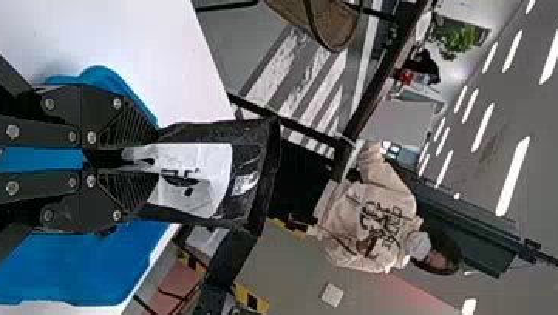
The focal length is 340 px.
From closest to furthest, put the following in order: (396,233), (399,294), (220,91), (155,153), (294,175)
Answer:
1. (155,153)
2. (220,91)
3. (396,233)
4. (294,175)
5. (399,294)

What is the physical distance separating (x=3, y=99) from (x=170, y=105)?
0.446 meters

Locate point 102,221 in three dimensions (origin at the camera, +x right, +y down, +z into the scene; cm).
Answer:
(-7.5, 2.7, 13.8)

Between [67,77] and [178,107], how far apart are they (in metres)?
0.238

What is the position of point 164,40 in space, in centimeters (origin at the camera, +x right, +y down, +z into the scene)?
(-16.3, -16.7, 46.9)

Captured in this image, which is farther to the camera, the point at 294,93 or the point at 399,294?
the point at 294,93

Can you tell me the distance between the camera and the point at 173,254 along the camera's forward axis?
264.5 cm

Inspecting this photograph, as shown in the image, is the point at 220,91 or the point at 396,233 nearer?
the point at 220,91

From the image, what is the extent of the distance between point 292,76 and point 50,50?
3058 millimetres

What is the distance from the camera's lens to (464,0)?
816.2 cm

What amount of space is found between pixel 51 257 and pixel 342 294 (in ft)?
7.546

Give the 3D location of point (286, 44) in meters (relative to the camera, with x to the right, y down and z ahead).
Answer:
(0.062, -0.956, 2.822)

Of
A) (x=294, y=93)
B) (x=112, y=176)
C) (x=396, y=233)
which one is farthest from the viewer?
(x=294, y=93)

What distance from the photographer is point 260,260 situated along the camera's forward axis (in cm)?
263.1

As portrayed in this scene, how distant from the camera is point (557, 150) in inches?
153.14

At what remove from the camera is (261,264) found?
2.615 m

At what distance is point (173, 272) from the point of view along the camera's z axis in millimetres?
2655

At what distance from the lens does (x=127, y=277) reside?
516 millimetres

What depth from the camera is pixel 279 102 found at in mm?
3228

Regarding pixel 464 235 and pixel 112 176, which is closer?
pixel 112 176

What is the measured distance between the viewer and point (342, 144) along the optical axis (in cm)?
139.3

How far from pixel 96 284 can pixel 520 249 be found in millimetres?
1933

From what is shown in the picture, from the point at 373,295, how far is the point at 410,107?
1516 mm
